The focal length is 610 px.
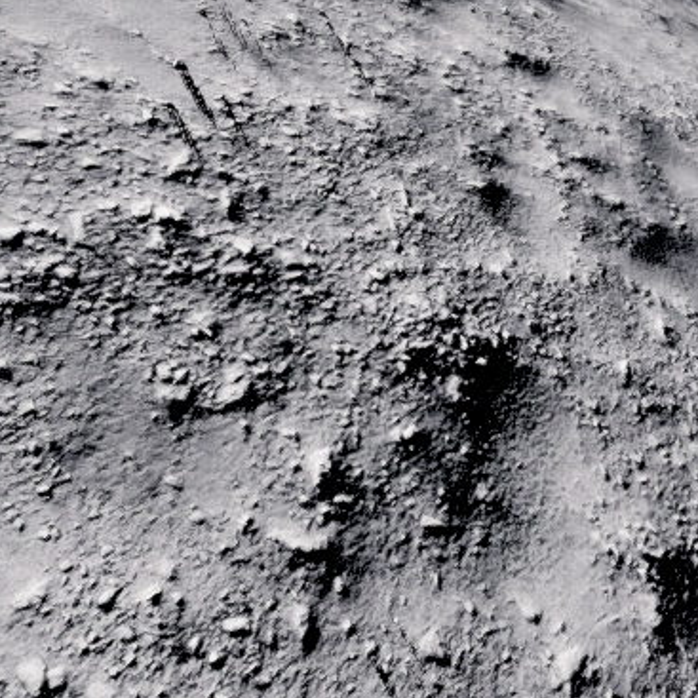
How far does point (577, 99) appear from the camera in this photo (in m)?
5.16

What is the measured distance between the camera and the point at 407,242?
275 cm

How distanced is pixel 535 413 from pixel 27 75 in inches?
91.5

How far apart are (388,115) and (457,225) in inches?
32.9

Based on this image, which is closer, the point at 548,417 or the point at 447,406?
the point at 447,406

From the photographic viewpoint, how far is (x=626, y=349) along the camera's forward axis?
3115 mm

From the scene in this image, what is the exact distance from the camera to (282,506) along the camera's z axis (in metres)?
1.71

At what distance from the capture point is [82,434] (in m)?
1.53

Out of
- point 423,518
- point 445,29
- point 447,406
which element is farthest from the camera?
point 445,29

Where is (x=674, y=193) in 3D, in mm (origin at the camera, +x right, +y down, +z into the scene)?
(2252, -1077, 4831)

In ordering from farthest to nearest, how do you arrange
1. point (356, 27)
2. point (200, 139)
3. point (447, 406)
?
point (356, 27), point (200, 139), point (447, 406)

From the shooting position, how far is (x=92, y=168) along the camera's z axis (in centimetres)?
209

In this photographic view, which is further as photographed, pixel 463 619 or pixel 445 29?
pixel 445 29

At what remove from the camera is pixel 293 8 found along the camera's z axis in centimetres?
374

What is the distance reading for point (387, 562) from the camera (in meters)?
1.78

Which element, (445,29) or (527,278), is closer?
(527,278)

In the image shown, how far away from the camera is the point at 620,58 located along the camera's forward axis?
6.73 m

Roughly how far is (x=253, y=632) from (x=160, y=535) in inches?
13.4

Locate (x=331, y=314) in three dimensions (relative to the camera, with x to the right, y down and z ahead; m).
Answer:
(-0.08, -0.12, 2.26)

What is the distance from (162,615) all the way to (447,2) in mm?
5225

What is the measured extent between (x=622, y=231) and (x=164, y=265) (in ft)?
9.73

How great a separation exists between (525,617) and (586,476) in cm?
71

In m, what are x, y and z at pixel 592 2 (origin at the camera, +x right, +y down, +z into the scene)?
(2.74, -3.98, 7.95)
